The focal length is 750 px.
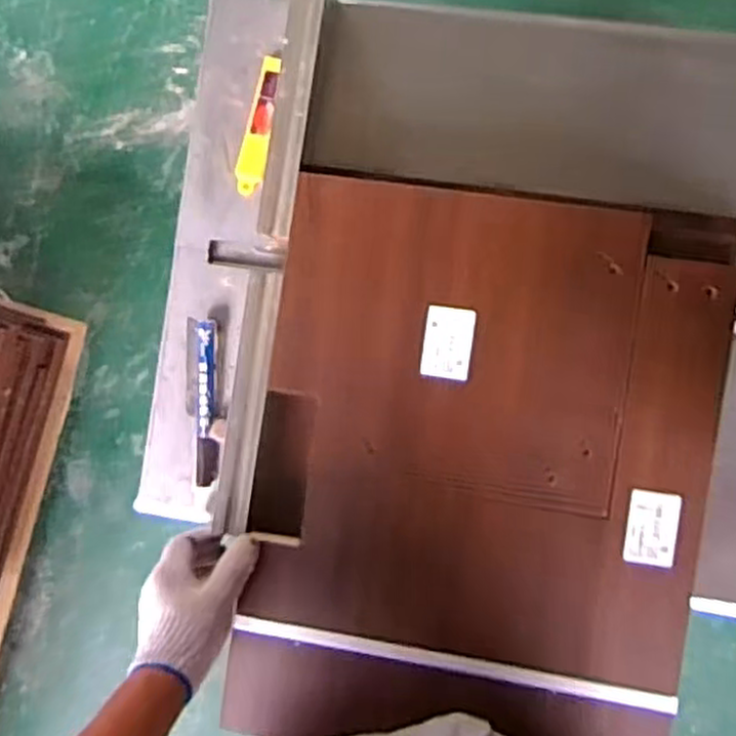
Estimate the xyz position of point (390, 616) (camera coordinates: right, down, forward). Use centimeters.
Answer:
(1.9, 21.7, 65.9)

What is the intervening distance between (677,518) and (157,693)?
1.457 ft

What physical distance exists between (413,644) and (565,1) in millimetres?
1284

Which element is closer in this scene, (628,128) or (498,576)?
(498,576)

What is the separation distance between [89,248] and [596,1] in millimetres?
1114

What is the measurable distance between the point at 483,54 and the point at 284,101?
8.00 inches

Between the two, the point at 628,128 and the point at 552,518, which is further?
the point at 628,128

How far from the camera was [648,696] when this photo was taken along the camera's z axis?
2.082 ft

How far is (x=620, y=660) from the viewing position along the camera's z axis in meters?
0.631

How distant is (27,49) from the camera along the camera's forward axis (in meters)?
1.563

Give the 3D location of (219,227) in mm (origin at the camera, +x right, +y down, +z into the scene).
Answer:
(-149, -142, 760)

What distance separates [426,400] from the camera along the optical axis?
0.660 meters

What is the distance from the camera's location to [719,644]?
140.1 cm

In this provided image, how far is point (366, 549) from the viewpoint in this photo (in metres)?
0.667

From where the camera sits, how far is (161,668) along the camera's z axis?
0.590 metres

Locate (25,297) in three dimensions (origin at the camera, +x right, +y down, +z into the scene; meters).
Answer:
(-0.722, -0.148, 1.585)

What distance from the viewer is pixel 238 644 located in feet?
2.225

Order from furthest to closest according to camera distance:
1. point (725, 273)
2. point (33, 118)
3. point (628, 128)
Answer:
1. point (33, 118)
2. point (628, 128)
3. point (725, 273)

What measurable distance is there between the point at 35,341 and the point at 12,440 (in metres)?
0.184

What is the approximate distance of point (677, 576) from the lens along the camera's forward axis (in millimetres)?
633

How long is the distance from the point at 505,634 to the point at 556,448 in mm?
163

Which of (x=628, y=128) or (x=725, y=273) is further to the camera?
(x=628, y=128)

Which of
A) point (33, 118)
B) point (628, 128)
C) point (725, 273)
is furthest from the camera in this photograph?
point (33, 118)
